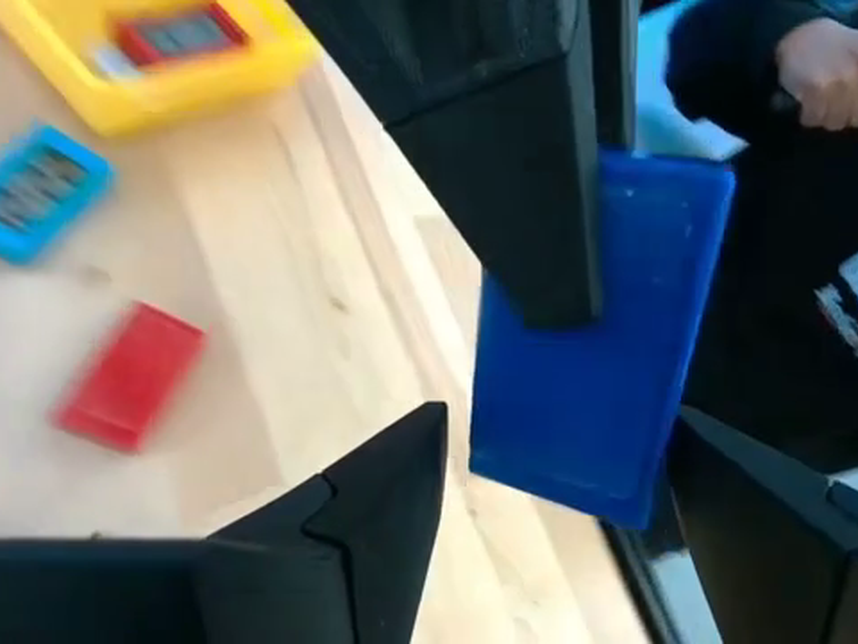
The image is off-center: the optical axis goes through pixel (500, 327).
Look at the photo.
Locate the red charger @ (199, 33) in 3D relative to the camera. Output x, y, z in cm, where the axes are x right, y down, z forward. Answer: (-16.7, -16.3, 31.7)
